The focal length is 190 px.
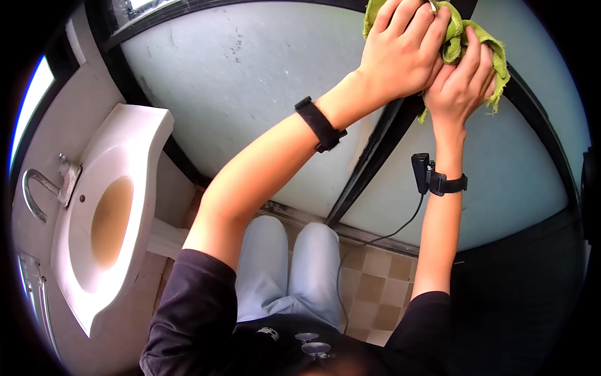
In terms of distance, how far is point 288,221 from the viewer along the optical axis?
0.946 meters

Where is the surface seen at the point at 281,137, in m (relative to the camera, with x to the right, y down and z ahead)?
(-0.026, -0.068, 0.216)

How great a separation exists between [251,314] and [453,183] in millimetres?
573

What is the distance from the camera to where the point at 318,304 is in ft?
1.714

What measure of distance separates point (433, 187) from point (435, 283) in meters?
0.157

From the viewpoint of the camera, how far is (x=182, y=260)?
18.5 cm

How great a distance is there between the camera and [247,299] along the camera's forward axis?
48.5cm

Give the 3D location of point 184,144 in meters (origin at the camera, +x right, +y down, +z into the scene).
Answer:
(-0.493, -0.214, 0.665)

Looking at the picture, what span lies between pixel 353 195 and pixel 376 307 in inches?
28.36

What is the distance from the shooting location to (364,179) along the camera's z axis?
437 millimetres

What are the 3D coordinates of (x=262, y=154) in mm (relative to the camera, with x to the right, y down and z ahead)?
(-49, -48, 219)

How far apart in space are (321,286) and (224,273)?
42.9 cm

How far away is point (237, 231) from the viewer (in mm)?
230

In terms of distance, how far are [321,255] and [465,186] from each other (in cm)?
47.6

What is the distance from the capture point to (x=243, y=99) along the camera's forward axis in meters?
0.376

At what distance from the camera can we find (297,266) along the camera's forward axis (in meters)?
0.617

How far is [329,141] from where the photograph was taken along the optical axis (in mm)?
214

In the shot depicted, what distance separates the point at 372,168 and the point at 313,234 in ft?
1.122
